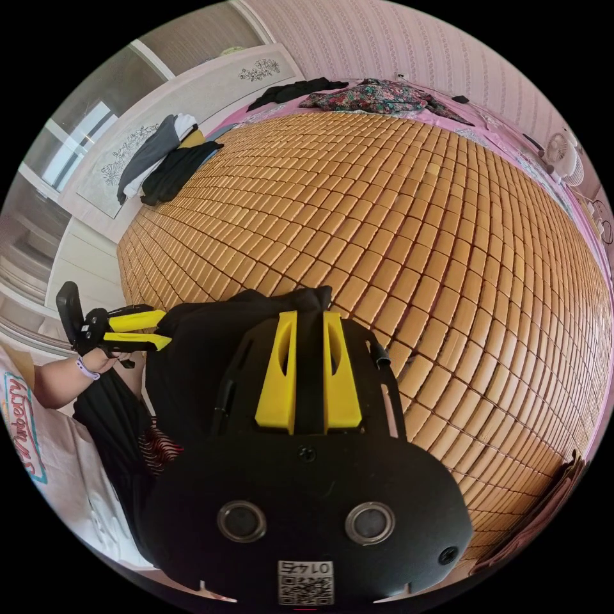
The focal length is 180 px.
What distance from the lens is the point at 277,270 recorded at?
0.213 metres

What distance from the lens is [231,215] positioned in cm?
27.4

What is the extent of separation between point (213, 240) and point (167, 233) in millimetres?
214

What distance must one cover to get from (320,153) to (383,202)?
0.608 ft

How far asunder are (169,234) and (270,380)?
46.2 cm

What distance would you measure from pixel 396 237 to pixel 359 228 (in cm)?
4.7

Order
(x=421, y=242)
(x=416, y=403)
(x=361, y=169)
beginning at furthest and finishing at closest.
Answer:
(x=361, y=169)
(x=421, y=242)
(x=416, y=403)

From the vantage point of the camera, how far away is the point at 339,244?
20.1 cm

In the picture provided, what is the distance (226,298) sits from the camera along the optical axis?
0.224 m

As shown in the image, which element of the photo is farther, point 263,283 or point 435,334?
point 263,283

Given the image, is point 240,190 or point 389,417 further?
point 240,190

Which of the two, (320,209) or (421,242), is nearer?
(421,242)

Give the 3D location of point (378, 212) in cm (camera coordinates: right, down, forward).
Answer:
(9.0, -12.8, 19.9)

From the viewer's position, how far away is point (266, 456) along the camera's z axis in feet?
0.139

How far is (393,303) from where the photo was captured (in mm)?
163

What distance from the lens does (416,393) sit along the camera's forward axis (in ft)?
0.437

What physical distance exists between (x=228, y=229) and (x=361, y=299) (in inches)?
9.45

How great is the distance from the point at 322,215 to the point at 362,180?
91mm

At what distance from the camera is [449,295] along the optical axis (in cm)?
14.6

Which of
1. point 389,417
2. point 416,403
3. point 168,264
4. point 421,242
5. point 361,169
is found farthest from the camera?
point 168,264

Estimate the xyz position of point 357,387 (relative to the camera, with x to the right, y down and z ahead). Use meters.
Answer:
(0.020, 0.031, 0.069)

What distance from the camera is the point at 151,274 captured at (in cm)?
30.9

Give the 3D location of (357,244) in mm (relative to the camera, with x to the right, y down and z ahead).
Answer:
(57, -80, 195)
